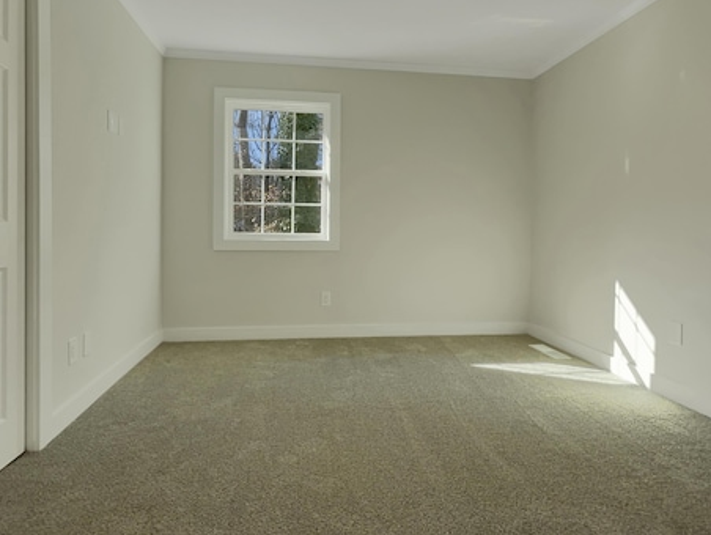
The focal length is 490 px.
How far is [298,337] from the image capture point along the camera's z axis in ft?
14.6

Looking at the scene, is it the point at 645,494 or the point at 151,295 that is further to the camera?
the point at 151,295

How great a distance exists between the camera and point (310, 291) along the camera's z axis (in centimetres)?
450

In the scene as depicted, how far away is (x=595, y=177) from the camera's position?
3674 mm

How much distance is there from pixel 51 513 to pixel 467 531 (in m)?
1.39

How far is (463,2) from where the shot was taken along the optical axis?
322 centimetres

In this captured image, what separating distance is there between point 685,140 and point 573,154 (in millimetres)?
1199

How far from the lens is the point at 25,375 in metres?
2.15

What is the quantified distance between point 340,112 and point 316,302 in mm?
1732

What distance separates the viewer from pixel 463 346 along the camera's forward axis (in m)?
4.17

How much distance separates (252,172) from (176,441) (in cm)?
275

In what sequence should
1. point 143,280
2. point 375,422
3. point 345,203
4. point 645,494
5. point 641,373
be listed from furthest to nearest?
point 345,203 → point 143,280 → point 641,373 → point 375,422 → point 645,494

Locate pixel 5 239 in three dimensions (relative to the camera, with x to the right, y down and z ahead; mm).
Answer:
(-1396, -112, 2000)

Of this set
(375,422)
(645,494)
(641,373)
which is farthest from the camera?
(641,373)

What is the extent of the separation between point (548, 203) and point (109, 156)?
3.52m

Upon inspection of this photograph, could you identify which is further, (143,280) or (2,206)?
(143,280)

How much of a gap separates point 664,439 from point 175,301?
12.0 ft

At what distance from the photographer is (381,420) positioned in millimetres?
2550

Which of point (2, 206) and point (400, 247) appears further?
point (400, 247)

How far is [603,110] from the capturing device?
3555mm

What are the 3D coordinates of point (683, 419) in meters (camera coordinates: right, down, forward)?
(1.75, 0.81, 2.60)

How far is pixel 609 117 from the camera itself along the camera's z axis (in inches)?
137

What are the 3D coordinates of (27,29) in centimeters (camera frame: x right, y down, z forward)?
(-139, -101, 212)
